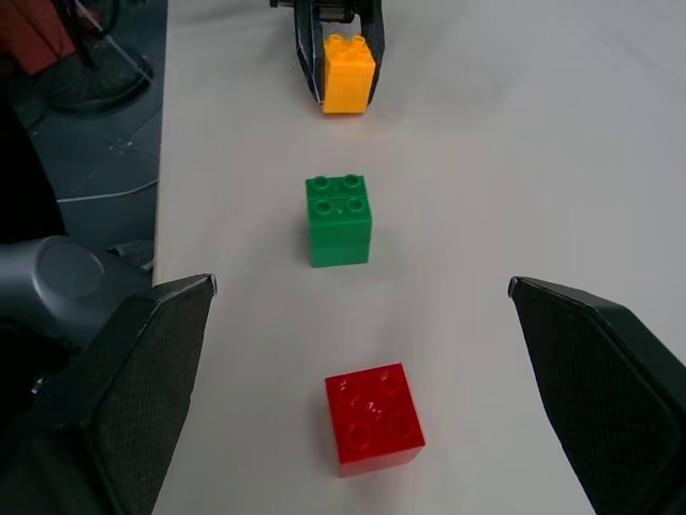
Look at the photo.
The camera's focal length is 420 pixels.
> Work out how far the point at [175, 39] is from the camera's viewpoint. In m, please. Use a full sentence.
In camera coordinates, the point at [175, 39] has a depth of 0.353 m.
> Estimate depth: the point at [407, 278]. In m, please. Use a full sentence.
As far as I can tell, the point at [407, 278] is 0.223 m from the camera.
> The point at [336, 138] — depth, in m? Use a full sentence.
From where the picture was taken, the point at [336, 138] is about 0.280 m away.
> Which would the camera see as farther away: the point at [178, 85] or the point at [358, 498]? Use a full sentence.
Of the point at [178, 85] and the point at [358, 498], the more remote from the camera is the point at [178, 85].
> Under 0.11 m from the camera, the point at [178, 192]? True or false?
false
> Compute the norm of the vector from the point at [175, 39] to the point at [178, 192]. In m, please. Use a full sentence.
Between the point at [175, 39] and the point at [178, 192], the distance is 0.176 m.
